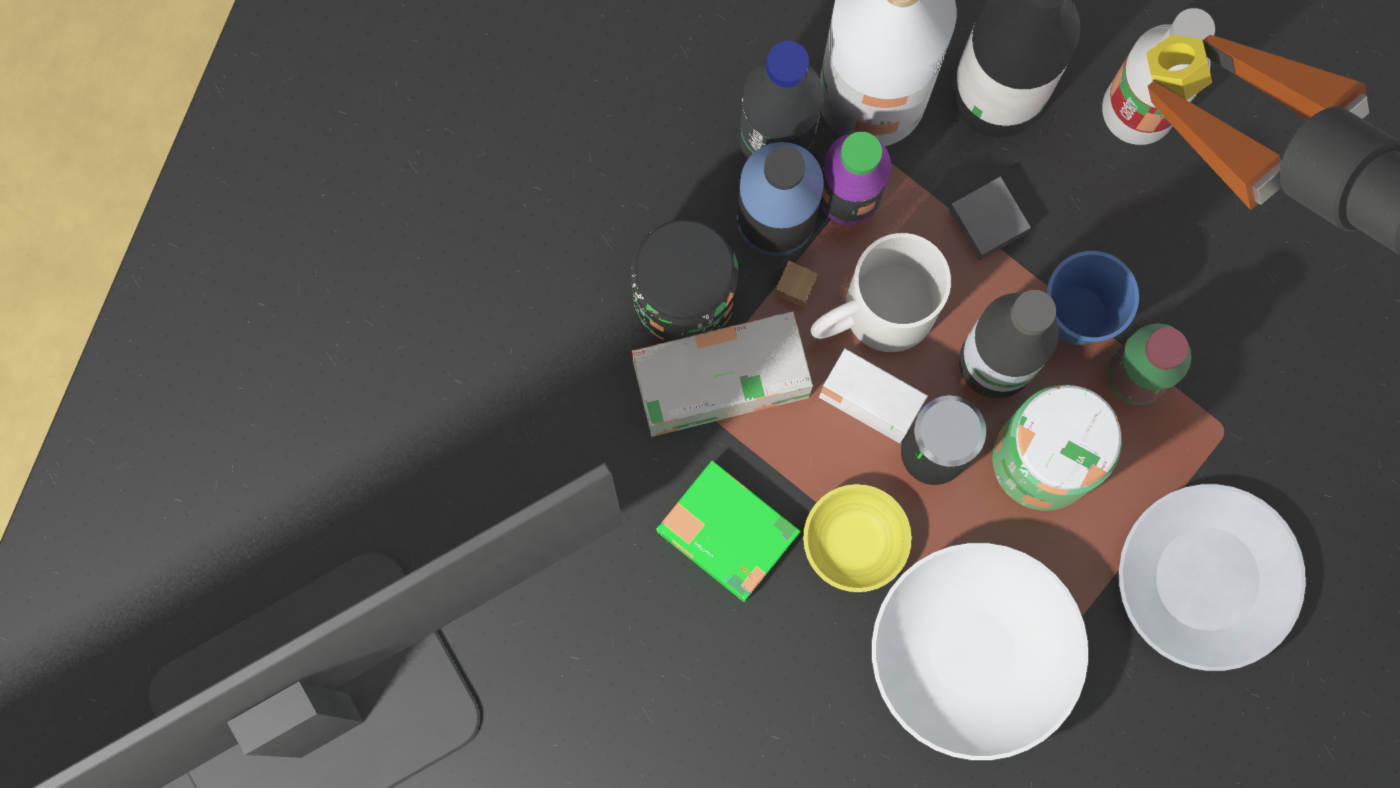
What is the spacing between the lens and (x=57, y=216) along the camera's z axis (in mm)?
2761

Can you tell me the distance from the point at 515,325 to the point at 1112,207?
486 millimetres

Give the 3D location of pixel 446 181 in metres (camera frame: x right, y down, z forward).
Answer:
(-0.203, -0.170, 2.135)

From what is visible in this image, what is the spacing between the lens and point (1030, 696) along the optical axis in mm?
2066

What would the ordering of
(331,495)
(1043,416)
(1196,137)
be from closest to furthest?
(1196,137) → (1043,416) → (331,495)

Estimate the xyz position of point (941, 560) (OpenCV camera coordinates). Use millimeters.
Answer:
(186, 128, 2052)

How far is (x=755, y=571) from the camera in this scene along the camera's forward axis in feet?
6.769

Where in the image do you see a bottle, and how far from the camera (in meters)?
(1009, 343), 1.944 meters

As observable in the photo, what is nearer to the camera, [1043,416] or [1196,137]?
[1196,137]

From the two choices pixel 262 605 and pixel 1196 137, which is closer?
pixel 1196 137

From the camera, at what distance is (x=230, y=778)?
2.057m

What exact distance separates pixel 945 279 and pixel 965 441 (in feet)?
0.429

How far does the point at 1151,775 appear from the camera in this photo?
207.2cm

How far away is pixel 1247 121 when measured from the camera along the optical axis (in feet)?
7.041

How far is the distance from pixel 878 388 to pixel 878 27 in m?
0.304

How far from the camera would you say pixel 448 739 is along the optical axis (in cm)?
206.2

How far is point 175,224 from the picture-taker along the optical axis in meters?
2.128

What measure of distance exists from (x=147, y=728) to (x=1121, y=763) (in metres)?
0.796

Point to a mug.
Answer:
[893,294]
